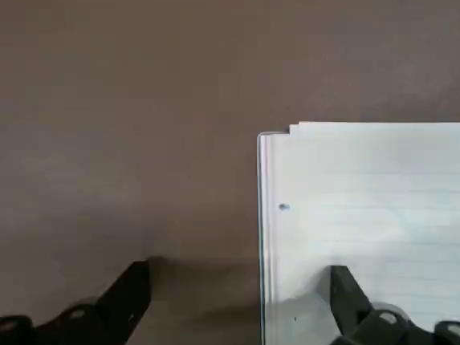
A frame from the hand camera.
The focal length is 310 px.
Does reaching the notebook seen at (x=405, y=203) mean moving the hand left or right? right
